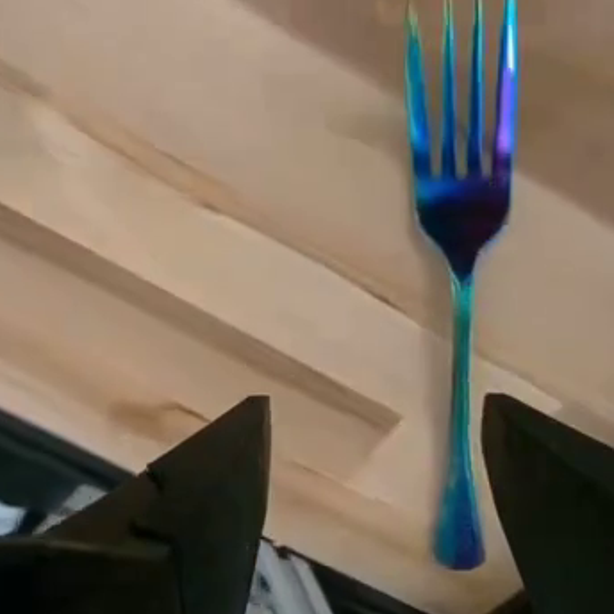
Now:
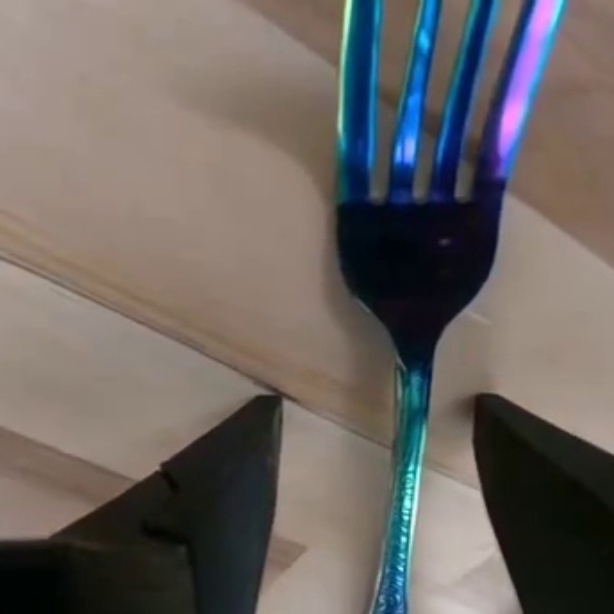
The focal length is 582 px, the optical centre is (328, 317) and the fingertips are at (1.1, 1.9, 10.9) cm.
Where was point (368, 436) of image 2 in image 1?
[437, 332]
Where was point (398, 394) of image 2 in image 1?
[455, 301]
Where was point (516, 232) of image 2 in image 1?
[523, 196]
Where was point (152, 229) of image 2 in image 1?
[314, 198]
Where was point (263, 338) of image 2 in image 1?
[373, 262]
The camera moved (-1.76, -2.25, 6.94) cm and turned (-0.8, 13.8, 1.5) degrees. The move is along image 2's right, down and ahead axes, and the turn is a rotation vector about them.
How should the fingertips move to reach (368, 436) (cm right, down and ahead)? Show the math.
Same point in image 1: (437, 332)
Lens distortion: small
With the camera's turn undone = (437, 332) rotated by (0.8, -13.8, -1.5) degrees = (296, 323)
Disparity in y = 323 - 436 = -113 px
Pixels from centre = 323 - 317 = 6 px
Depth = (focal length × move down - pixels from centre × move ahead) / disparity = (582 × (-2.25) - 6 × 6.94) / (-113) = (-1309.5 - 41.64) / (-113) = -1351.14 / (-113) = 12.0 cm
Right of the camera = (x - centre x) × depth / focal length = (368 - 328) × 12.0 / 582 = 0.8 cm
Down from the camera = (y - centre y) × depth / focal length = (436 - 317) × 12.0 / 582 = 2.5 cm
Offset = (right, down, depth) - fingertips = (0.8, 2.5, 12.0) - (1.1, 1.9, 10.9) = (-0.3, 0.6, 1.1) cm
Would closing now pinch that exact spot? maybe
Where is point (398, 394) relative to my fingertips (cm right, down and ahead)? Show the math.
Same point in image 1: (455, 301)
Lens distortion: small
With the camera's turn undone = (455, 301) rotated by (0.8, -13.8, -1.5) degrees = (312, 292)
Disparity in y = 292 - 394 = -102 px
Pixels from centre = 292 - 317 = -25 px
Depth = (focal length × move down - pixels from centre × move ahead) / disparity = (582 × (-2.25) - (-25) × 6.94) / (-102) = (-1309.5 - (-173.5)) / (-102) = -1136 / (-102) = 11.1 cm
Right of the camera = (x - centre x) × depth / focal length = (398 - 328) × 11.1 / 582 = 1.3 cm
Down from the camera = (y - centre y) × depth / focal length = (394 - 317) × 11.1 / 582 = 1.5 cm
Offset = (right, down, depth) - fingertips = (1.3, 1.5, 11.1) - (1.1, 1.9, 10.9) = (0.2, -0.4, 0.2) cm
Would closing now pinch that exact spot? yes
